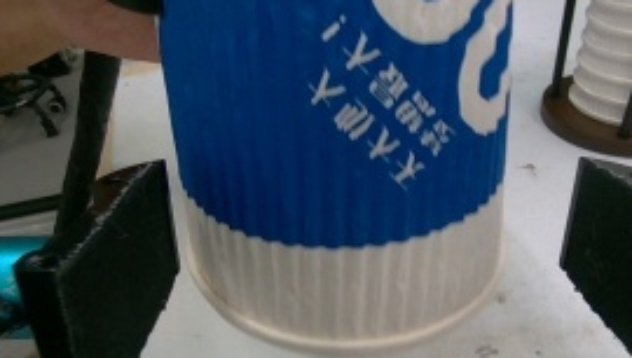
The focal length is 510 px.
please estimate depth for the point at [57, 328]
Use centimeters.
7 centimeters or so.
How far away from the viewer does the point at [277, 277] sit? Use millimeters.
The point at [277, 277] sits about 92 millimeters away.
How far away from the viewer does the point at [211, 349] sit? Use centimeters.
Roughly 23 centimeters from the viewpoint.
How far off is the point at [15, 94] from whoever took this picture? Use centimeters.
About 196 centimeters.
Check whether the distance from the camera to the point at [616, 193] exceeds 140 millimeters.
no
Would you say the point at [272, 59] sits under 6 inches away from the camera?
yes
